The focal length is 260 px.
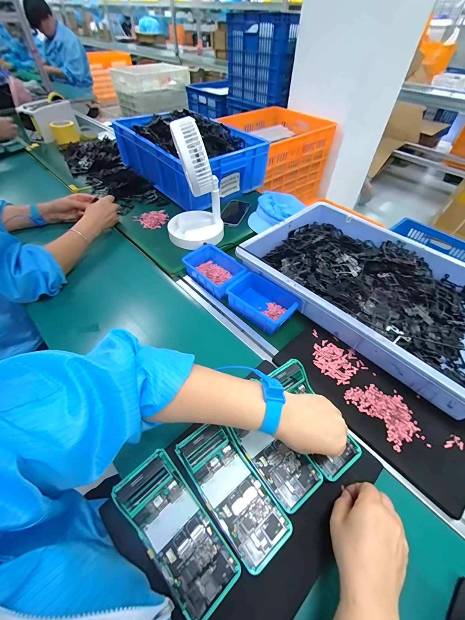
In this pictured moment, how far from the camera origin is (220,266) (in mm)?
706

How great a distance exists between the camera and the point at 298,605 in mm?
302

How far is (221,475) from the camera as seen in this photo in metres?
0.374

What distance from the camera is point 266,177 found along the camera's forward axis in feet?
4.009

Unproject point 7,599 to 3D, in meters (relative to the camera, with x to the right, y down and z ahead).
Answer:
(-0.141, 0.181, 0.163)

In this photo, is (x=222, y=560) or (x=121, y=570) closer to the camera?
(x=121, y=570)

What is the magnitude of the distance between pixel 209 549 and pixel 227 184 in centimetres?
87.4

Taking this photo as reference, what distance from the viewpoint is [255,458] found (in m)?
0.388

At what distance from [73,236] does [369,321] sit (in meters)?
0.682

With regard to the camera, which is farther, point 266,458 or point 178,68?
point 178,68

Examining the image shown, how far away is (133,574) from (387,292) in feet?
1.931

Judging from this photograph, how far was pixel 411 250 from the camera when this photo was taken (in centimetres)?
63.9

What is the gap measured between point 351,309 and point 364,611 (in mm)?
432

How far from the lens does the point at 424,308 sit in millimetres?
538

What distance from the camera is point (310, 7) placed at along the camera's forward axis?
1.087 meters

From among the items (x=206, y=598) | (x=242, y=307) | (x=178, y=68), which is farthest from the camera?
(x=178, y=68)

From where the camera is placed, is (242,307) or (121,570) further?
(242,307)

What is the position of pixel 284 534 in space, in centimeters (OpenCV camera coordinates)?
(6.5, 28.3, 32.9)

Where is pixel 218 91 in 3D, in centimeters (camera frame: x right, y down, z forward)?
(-8.8, -140.3, 167.5)

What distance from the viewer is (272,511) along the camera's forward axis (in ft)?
1.132

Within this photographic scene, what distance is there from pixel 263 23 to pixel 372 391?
1.643 m

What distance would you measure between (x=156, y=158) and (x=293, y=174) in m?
0.792

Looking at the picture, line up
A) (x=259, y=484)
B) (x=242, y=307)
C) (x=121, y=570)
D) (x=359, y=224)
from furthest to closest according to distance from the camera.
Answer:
(x=359, y=224) → (x=242, y=307) → (x=259, y=484) → (x=121, y=570)
